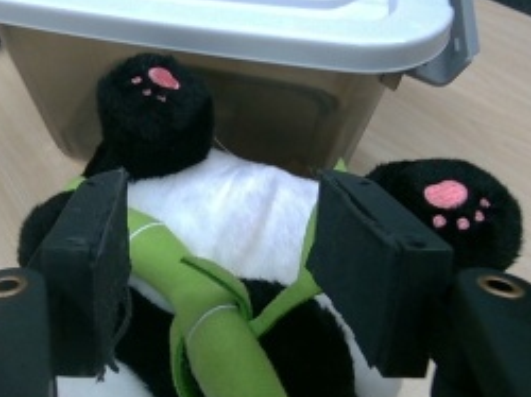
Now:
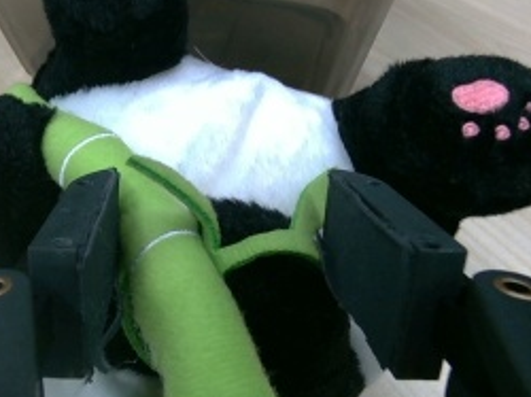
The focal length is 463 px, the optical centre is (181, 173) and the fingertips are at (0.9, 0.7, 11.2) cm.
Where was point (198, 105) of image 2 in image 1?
[225, 197]
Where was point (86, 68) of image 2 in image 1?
[133, 165]
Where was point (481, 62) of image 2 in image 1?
[446, 165]
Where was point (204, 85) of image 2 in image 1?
[229, 179]
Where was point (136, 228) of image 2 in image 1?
[190, 302]
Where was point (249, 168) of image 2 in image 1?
[270, 250]
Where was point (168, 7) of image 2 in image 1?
[200, 119]
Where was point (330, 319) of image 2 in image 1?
[339, 371]
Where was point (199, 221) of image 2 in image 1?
[236, 300]
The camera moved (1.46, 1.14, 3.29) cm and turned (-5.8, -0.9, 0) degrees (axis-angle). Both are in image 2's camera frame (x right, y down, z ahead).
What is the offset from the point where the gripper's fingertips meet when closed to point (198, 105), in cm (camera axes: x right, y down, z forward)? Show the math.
Same point in image 1: (225, 197)
Lens distortion: small
Corrected for the turn = (225, 197) rotated by (5.8, 0.9, 0) degrees = (232, 150)
Parallax in y = 150 − 105 = 45 px
Pixels from centre = 150 − 173 = -23 px
Depth = (focal length × move down − pixels from centre × move ahead) / parallax = (463 × 1.14 − (-23) × 3.29) / 45 = (527.82 − (-75.67)) / 45 = 603.49 / 45 = 13.4 cm
Right of the camera = (x − centre x) × depth / focal length = (198 − 181) × 13.4 / 463 = 0.5 cm
Down from the camera = (y − centre y) × depth / focal length = (105 − 173) × 13.4 / 463 = -2.0 cm
Offset = (right, down, depth) − fingertips = (0.5, -2.0, 13.4) − (0.9, 0.7, 11.2) = (-0.4, -2.7, 2.2) cm
Would closing now pinch that exact spot? no
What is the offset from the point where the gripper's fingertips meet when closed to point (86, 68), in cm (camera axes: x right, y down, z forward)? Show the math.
Same point in image 1: (133, 165)
Lens distortion: small
Corrected for the turn = (133, 165) rotated by (5.8, 0.9, 0) degrees = (140, 118)
Parallax in x = 140 − 86 = 54 px
Pixels from centre = 140 − 181 = -41 px
Depth = (focal length × move right − pixels from centre × move ahead) / parallax = (463 × 1.46 − (-41) × 3.29) / 54 = (675.98 − (-134.89)) / 54 = 810.87 / 54 = 15.0 cm
Right of the camera = (x − centre x) × depth / focal length = (86 − 181) × 15.0 / 463 = -3.1 cm
Down from the camera = (y − centre y) × depth / focal length = (68 − 173) × 15.0 / 463 = -3.4 cm
Offset = (right, down, depth) − fingertips = (-3.1, -3.4, 15.0) − (0.9, 0.7, 11.2) = (-4.0, -4.1, 3.8) cm
Would closing now pinch that exact spot? no
